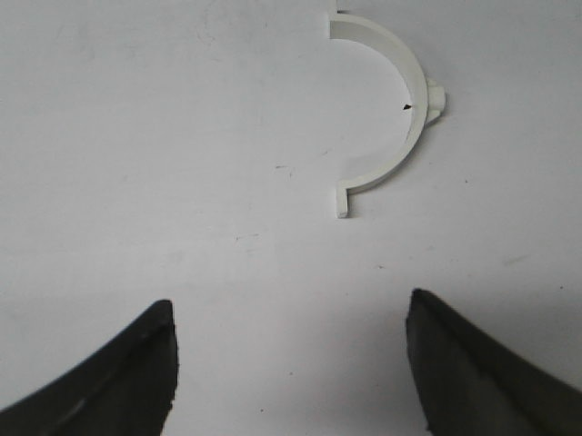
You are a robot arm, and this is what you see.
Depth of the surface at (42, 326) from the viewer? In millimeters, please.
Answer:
roughly 299 millimeters
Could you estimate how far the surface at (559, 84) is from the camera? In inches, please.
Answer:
roughly 12.2 inches
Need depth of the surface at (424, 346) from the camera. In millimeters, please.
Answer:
roughly 103 millimeters
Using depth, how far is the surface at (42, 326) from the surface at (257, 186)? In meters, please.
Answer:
roughly 0.170 meters
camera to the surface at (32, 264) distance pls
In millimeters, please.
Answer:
roughly 307 millimeters
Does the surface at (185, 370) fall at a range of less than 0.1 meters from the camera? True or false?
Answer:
false
